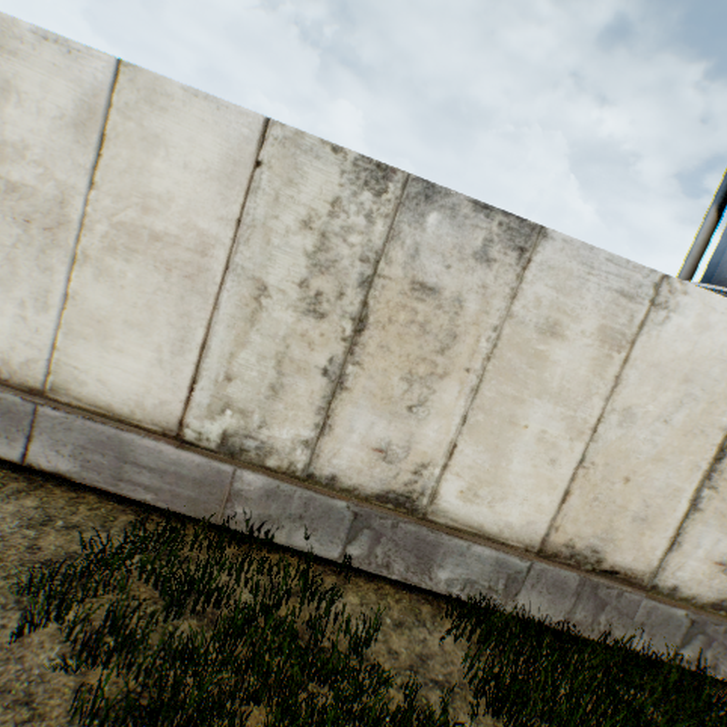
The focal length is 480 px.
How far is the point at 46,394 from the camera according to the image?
4648mm

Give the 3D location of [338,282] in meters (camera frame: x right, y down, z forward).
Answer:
(-0.20, -0.71, 4.29)

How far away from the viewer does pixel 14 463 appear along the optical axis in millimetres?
5015

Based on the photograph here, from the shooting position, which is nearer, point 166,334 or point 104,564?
point 104,564

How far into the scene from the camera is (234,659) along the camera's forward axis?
3477mm

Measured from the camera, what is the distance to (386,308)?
170 inches

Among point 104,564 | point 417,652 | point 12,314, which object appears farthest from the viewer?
point 12,314

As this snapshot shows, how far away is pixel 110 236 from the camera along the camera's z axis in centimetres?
434

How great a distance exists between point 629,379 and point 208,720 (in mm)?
4146

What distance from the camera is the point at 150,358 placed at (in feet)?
14.8

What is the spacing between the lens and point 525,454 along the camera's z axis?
450 cm

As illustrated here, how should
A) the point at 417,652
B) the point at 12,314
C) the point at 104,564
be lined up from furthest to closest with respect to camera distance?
1. the point at 12,314
2. the point at 417,652
3. the point at 104,564

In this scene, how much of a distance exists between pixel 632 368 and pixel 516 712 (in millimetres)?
3114

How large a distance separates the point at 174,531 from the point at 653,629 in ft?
16.0

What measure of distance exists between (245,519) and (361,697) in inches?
76.1

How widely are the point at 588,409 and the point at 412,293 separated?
1992 mm

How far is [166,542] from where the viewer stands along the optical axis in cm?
448

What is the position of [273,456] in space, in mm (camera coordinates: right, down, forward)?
(-824, 876, 4641)

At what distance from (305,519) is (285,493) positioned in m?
0.32

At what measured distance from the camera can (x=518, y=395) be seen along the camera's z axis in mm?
4390

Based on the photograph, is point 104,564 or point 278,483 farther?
point 278,483

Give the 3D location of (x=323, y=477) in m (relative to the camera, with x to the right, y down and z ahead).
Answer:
(-0.36, 1.09, 4.66)

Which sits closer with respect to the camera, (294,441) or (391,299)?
(391,299)
